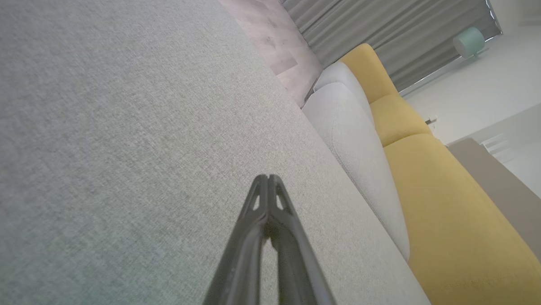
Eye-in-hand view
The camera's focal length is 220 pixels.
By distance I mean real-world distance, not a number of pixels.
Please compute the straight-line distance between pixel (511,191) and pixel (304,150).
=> Approximately 56.6 inches.
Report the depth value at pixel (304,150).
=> Approximately 12.2 inches.
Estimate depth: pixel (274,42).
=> Approximately 75.5 inches.
